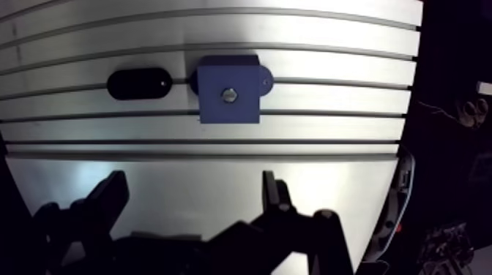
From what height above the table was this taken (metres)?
approx. 0.392 m
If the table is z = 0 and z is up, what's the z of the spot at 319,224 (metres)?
approx. 0.309 m
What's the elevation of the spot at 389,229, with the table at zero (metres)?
approx. 0.026 m
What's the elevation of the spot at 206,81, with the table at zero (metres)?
approx. 0.070 m
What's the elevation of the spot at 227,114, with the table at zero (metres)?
approx. 0.069 m
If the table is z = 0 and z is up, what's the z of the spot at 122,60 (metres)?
approx. 0.000 m
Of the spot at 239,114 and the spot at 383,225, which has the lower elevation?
the spot at 383,225
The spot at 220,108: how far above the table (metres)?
approx. 0.069 m
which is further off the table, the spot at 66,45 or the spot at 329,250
the spot at 329,250
